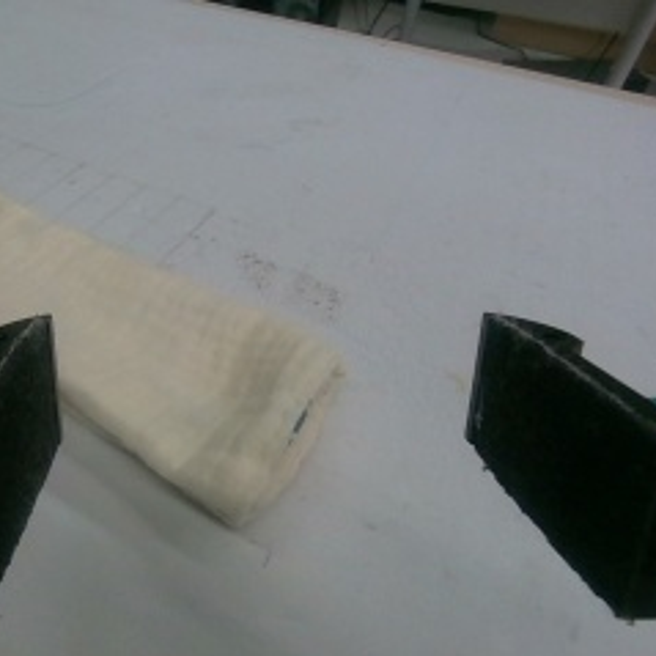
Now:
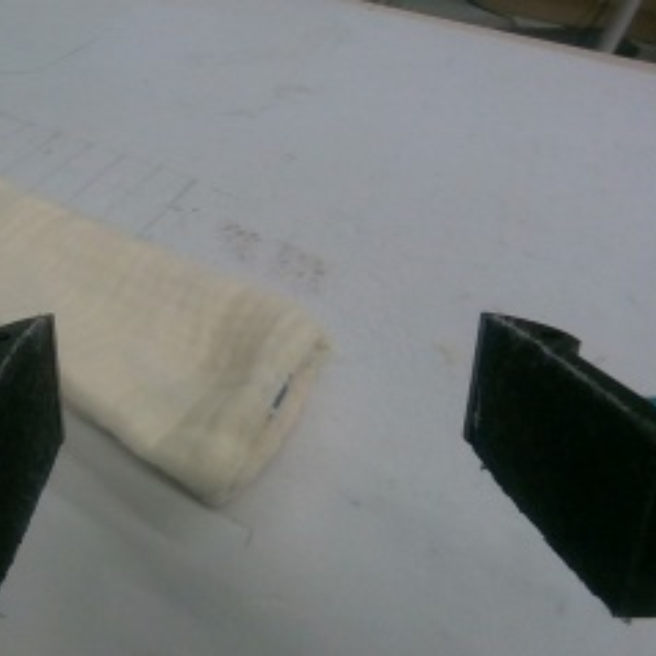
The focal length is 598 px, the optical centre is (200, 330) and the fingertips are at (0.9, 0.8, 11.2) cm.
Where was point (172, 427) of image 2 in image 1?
[195, 450]
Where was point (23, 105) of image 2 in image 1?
[48, 137]
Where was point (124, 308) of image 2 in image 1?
[148, 335]
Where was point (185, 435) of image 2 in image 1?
[208, 457]
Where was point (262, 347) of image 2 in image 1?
[281, 374]
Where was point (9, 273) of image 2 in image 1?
[38, 299]
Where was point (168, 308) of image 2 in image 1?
[190, 335]
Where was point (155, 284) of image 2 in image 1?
[177, 311]
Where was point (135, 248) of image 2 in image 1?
[157, 276]
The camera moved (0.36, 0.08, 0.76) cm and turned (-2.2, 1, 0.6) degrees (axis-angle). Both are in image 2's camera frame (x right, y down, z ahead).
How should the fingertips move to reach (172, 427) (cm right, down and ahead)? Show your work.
Same point in image 1: (195, 450)
Lens distortion: small, but the parallax is too slight for a reliable depth
Depth by eye ≈ 17.2 cm
Right of the camera = (x − centre x) × depth / focal length = (172 − 200) × 17.2 / 598 = -0.8 cm
Down from the camera = (y − centre y) × depth / focal length = (427 − 330) × 17.2 / 598 = 2.8 cm
Offset = (right, down, depth) − fingertips = (-0.8, 2.8, 17.2) − (0.9, 0.8, 11.2) = (-1.7, 2.0, 6.0) cm
Would the fingertips close on that exact spot? no
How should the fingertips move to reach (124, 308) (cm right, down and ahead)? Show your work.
Same point in image 1: (148, 335)
Lens distortion: small
Corrected for the turn = (148, 335) rotated by (2.2, -1, -0.6) degrees = (137, 313)
Parallax in x = 137 − 124 = 13 px
Pixels from centre = 137 − 200 = -63 px
Depth = (focal length × move right − pixels from centre × move ahead) / parallax = (598 × 0.36 − (-63) × 0.76) / 13 = (215.28 − (-47.88)) / 13 = 263.16 / 13 = 20.2 cm
Right of the camera = (x − centre x) × depth / focal length = (124 − 200) × 20.2 / 598 = -2.6 cm
Down from the camera = (y − centre y) × depth / focal length = (308 − 330) × 20.2 / 598 = -0.7 cm
Offset = (right, down, depth) − fingertips = (-2.6, -0.7, 20.2) − (0.9, 0.8, 11.2) = (-3.5, -1.5, 9.0) cm
Would the fingertips close on that exact spot? no
